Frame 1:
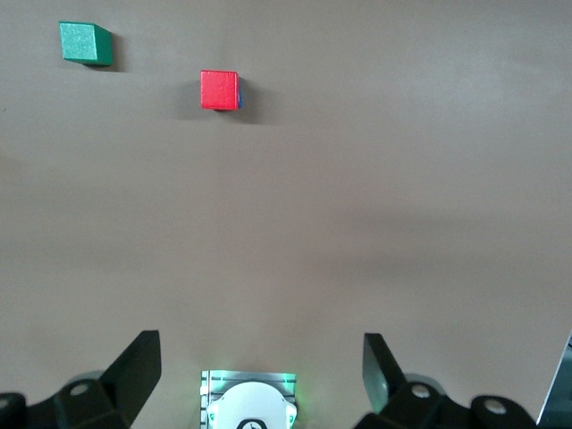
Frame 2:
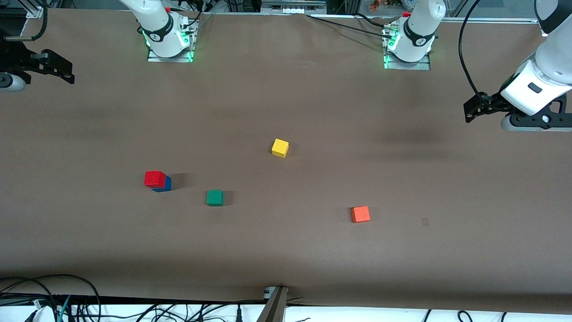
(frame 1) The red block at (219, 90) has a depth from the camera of 47.6 cm.
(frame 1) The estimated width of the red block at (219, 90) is 5.4 cm.
